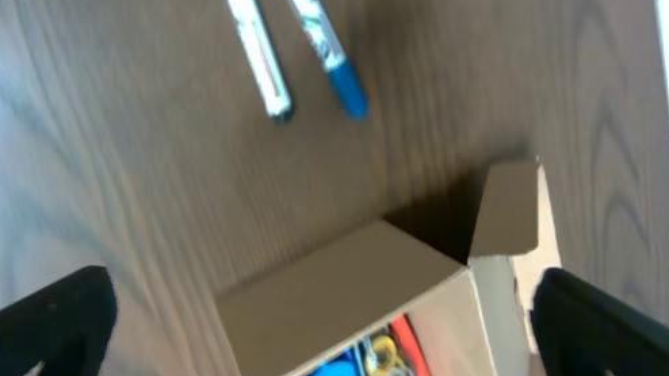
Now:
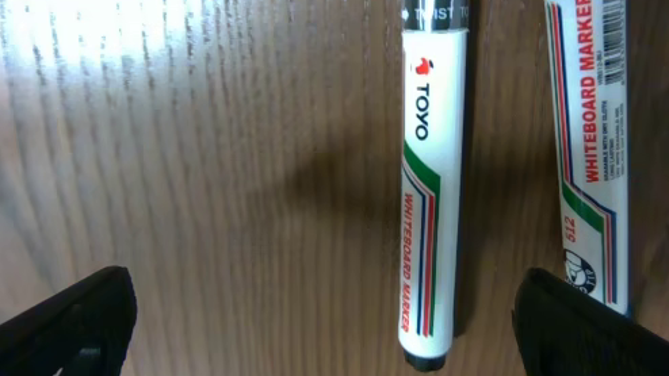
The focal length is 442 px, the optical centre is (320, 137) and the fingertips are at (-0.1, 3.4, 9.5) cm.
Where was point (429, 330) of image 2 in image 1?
[278, 91]
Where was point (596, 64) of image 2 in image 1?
out of view
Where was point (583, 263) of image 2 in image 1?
[322, 41]
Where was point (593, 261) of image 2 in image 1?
[324, 38]
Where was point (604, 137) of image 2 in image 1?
out of view
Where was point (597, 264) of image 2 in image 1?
[326, 39]
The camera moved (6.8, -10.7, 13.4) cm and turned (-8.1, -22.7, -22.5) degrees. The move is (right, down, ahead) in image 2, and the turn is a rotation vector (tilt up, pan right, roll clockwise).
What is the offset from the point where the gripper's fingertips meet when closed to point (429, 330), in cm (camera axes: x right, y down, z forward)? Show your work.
In image 1: (278, 91)
Lens distortion: small
With the camera's turn undone = (278, 91) rotated by (8.1, 22.7, 22.5) degrees = (490, 46)
Disparity in y = 46 - 330 = -284 px
Pixels from centre = 46 - 137 = -91 px
Depth = (focal length * move down - pixels from centre * move ahead) / disparity = (442 * (-10.7) - (-91) * 13.4) / (-284) = (-4729.4 - (-1219.4)) / (-284) = -3510 / (-284) = 12.4 cm
Right of the camera = (x - centre x) * depth / focal length = (429 - 320) * 12.4 / 442 = 3.1 cm
Down from the camera = (y - centre y) * depth / focal length = (330 - 137) * 12.4 / 442 = 5.4 cm
From the fingertips = (right, down, depth) - fingertips = (3.1, 5.4, 12.4) - (-0.1, 3.4, 9.5) = (3.2, 2.0, 2.9) cm
Between the fingers? no
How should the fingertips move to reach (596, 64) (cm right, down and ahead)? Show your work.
In image 1: out of view, so can't triangulate
Depth by eye ≈ 9.6 cm
Right of the camera = (x - centre x) * depth / focal length = (596 - 320) * 9.6 / 442 = 6.0 cm
Down from the camera = (y - centre y) * depth / focal length = (64 - 137) * 9.6 / 442 = -1.6 cm
From the fingertips = (right, down, depth) - fingertips = (6.0, -1.6, 9.6) - (-0.1, 3.4, 9.5) = (6.1, -5.0, 0.1) cm
Between the fingers? no
